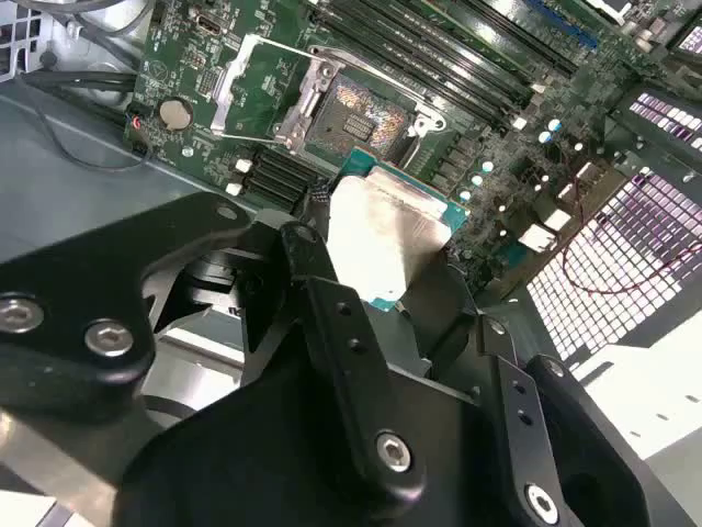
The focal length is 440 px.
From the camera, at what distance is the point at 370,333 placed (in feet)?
0.27

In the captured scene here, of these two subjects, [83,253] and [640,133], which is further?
[640,133]

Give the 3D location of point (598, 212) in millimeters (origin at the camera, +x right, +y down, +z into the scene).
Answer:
(168, -33, 292)

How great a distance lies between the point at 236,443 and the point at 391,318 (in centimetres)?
26.6

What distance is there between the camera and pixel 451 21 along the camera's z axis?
0.26 m

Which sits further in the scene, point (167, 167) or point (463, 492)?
point (167, 167)

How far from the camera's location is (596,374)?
0.24 meters

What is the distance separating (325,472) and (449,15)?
268 millimetres

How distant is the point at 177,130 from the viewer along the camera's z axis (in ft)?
0.98

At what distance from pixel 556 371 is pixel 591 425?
0.052 ft

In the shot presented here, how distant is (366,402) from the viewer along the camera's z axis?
66 millimetres

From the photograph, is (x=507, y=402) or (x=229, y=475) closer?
(x=229, y=475)

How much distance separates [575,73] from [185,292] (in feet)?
0.90

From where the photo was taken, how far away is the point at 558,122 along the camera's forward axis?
0.930 ft

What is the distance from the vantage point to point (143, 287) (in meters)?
0.07

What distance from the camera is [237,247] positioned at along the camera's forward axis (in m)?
0.10

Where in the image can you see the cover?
(247,82)

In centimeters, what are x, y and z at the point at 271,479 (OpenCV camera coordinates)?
(-1.0, 2.9, 5.8)
